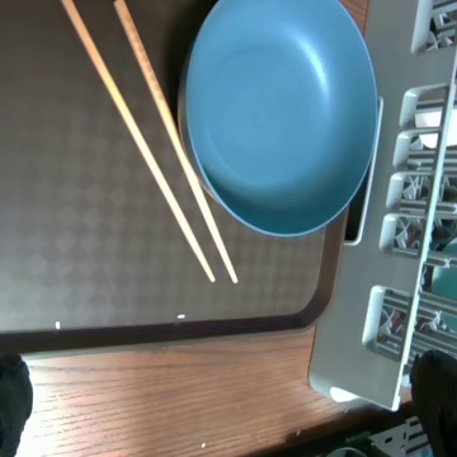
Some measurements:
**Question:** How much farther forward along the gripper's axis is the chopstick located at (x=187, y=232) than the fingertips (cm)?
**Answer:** About 23.7 centimeters.

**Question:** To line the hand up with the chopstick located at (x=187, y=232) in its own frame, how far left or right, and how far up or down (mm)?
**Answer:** Left 25 millimeters, down 82 millimeters.

